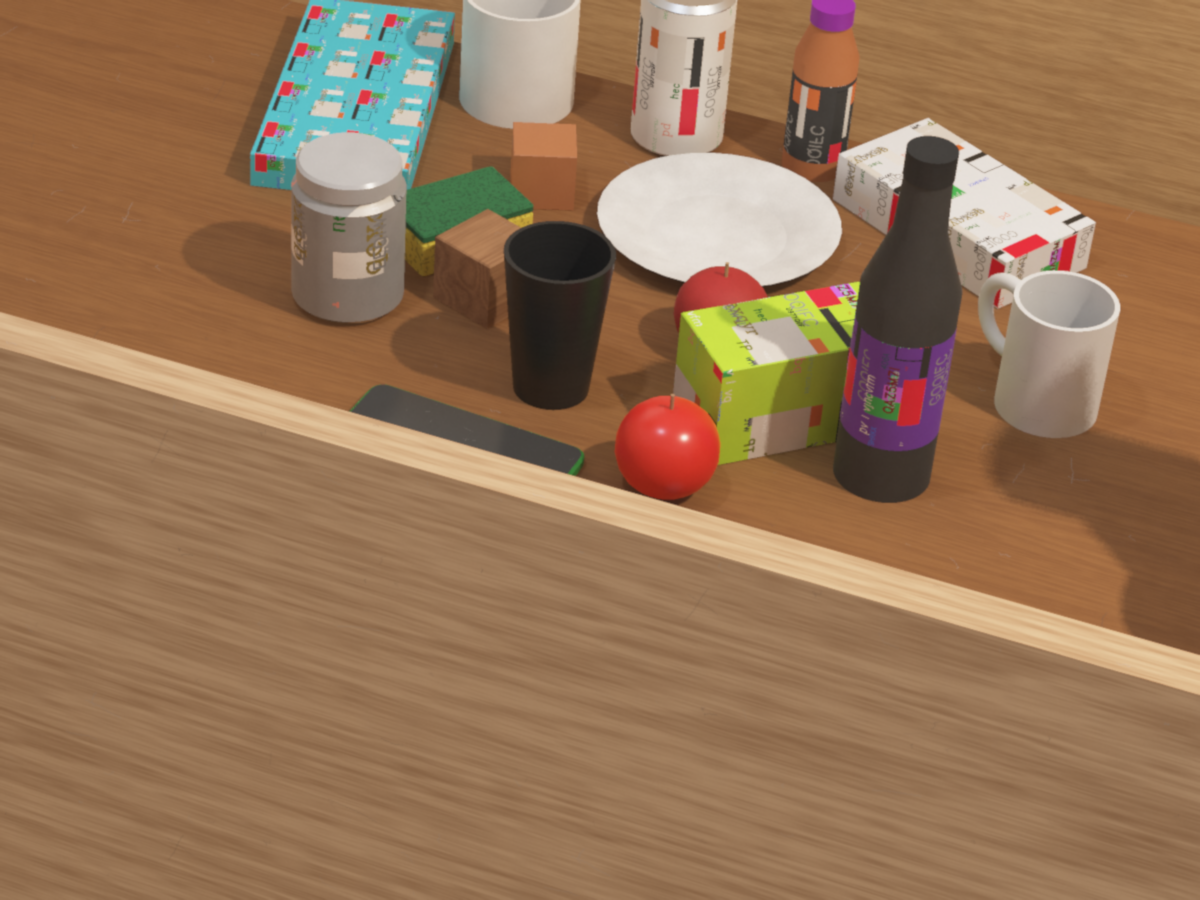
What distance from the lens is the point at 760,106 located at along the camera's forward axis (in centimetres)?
235.3

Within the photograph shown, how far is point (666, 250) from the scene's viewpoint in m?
1.89

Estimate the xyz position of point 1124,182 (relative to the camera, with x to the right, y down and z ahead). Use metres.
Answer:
(0.423, -0.216, 2.270)

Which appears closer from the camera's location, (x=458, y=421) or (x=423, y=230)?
(x=458, y=421)

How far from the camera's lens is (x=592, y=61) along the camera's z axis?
7.835ft

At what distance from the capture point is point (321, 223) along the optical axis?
1.76 m

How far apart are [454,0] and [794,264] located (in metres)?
0.64

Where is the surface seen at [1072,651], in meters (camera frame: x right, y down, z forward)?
(0.161, 0.069, 0.958)

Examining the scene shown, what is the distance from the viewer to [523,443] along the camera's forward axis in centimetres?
170.8

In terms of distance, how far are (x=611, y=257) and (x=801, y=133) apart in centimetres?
30.7

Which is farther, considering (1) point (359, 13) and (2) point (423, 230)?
(1) point (359, 13)

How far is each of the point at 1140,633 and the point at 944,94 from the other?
775 mm

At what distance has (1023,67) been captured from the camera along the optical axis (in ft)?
7.36

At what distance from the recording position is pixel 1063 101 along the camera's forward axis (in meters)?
2.25

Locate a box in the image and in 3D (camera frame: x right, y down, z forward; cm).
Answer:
(355, 83), at (-17.3, -26.0, 199.5)

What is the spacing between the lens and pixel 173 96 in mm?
2017

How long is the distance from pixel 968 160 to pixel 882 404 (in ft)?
1.14

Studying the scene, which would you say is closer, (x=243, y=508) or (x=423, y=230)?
(x=243, y=508)
